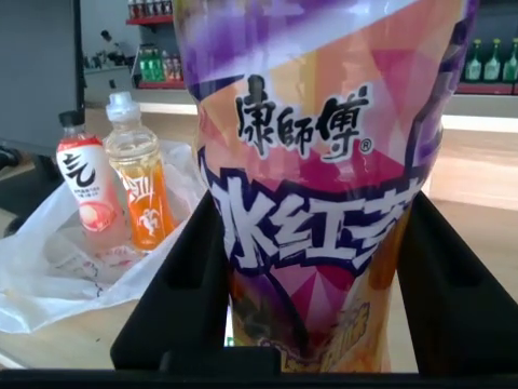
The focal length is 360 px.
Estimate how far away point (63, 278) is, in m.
0.477
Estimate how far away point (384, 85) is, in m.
0.065
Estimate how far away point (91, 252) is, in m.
0.532
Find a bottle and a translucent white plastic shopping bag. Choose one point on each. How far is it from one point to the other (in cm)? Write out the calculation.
Bottle: at (132, 145), depth: about 44.7 cm
Translucent white plastic shopping bag: at (43, 282), depth: about 45.1 cm
Offset across the image: about 20.8 cm
Depth offset = 45.1 - 44.7 = 0.4 cm
Distance = sqrt(offset across the image^2 + depth offset^2) = sqrt(20.8^2 + 0.4^2) = 20.8 cm
